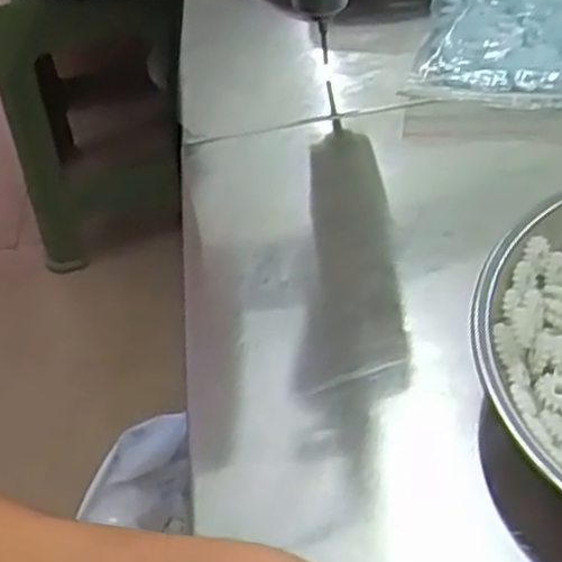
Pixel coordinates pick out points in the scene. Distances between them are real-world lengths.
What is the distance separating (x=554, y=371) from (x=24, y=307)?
135.1 centimetres

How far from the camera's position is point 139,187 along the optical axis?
51.78 inches

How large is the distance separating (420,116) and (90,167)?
1.028m

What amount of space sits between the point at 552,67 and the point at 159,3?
0.717 m

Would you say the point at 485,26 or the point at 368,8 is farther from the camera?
the point at 368,8

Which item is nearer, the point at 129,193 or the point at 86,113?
the point at 129,193

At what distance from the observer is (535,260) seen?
0.338 metres

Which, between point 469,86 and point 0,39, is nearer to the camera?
point 469,86

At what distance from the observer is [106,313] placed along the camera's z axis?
148.5 cm

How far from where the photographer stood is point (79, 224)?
4.690 ft

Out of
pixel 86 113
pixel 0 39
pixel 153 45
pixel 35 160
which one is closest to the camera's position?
pixel 153 45

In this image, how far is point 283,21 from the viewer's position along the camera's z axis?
583 mm

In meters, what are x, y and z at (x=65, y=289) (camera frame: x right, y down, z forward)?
(-0.373, 0.015, 1.489)

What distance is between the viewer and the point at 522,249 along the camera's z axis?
0.335 m

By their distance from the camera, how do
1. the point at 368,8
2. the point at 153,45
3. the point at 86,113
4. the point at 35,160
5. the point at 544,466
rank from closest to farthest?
the point at 544,466, the point at 368,8, the point at 153,45, the point at 35,160, the point at 86,113

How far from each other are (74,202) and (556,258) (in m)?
1.169

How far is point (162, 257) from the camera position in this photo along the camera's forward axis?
4.544 feet

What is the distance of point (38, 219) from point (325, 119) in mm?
1081

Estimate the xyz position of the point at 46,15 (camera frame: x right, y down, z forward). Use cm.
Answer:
(-32.0, -36.3, 116.6)

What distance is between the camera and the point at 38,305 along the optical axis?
1522mm

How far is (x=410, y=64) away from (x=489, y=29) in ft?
0.168

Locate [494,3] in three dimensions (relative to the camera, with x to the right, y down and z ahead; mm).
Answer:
(128, -166, 499)

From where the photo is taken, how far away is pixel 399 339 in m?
0.612
